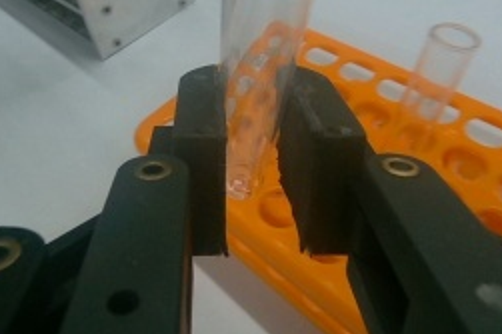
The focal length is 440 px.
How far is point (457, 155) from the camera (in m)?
0.19
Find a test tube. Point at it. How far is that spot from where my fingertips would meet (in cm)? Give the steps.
Where the fingertips would meet: pixel (253, 133), depth ≈ 11.2 cm
Test tube: pixel (455, 43), depth ≈ 14.1 cm
Ahead = object depth − fingertip depth = 14.1 − 11.2 = 2.9 cm
Right of the fingertips ≈ 6.8 cm
Down from the fingertips ≈ -2.8 cm
Distance = √(ahead² + right² + down²) = √(2.9² + 6.8² + (-2.8)²) = 7.9 cm
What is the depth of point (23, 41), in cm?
37.5
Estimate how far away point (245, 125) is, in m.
0.09
